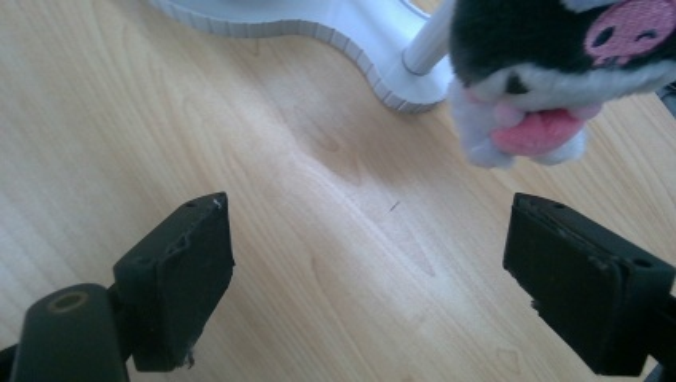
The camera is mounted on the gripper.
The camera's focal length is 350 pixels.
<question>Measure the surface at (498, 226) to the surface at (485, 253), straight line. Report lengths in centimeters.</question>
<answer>2.0</answer>
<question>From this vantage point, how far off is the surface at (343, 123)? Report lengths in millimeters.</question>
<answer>212</answer>
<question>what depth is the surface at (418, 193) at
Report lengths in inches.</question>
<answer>8.5</answer>
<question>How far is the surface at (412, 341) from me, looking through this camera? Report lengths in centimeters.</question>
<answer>20.7</answer>
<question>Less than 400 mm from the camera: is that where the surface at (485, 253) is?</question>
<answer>Yes</answer>
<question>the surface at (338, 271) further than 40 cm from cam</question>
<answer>No</answer>
